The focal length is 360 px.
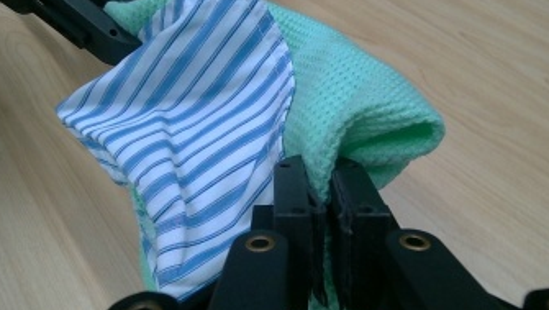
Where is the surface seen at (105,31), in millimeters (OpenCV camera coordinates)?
(-70, -51, 150)

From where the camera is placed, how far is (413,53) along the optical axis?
11.37 inches

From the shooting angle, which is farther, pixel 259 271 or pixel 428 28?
pixel 428 28

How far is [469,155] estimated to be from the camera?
9.07 inches

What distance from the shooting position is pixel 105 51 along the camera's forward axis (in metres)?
0.157

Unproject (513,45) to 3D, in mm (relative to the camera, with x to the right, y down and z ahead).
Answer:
(199, -91, 290)

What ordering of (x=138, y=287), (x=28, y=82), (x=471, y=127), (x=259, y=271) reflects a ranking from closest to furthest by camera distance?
(x=259, y=271)
(x=138, y=287)
(x=471, y=127)
(x=28, y=82)

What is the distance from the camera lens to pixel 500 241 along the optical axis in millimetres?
196

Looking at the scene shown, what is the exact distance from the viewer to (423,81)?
0.271 meters

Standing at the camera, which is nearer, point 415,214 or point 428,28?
point 415,214

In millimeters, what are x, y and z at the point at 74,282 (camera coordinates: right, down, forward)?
(-111, 71, 198)

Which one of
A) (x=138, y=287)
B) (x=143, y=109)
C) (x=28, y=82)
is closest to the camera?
(x=143, y=109)

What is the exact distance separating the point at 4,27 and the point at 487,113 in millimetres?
425

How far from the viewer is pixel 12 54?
31.7 cm

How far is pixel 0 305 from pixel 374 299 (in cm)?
21.3

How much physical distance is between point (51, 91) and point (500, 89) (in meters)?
0.348

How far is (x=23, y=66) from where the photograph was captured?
307 mm

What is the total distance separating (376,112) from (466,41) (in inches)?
10.23

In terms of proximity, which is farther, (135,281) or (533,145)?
(533,145)

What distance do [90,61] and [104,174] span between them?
0.397 ft

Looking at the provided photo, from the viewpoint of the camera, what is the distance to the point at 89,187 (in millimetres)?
233

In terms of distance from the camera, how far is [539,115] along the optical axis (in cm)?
24.6

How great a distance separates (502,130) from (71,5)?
261mm
